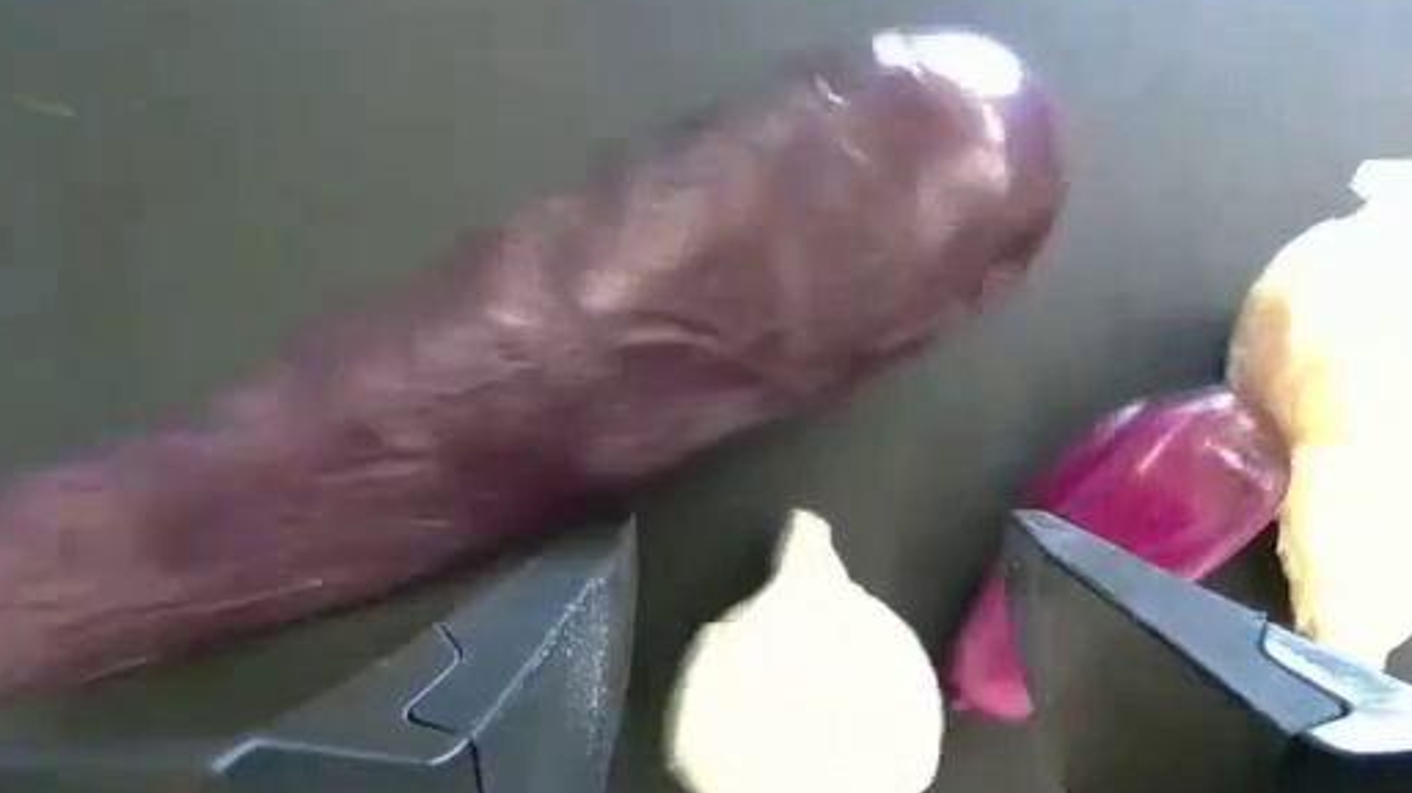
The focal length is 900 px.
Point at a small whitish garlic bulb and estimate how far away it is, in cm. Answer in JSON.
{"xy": [805, 703], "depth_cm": 11.3}
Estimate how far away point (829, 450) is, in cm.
13.1
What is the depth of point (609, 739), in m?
0.094
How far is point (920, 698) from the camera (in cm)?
11.8
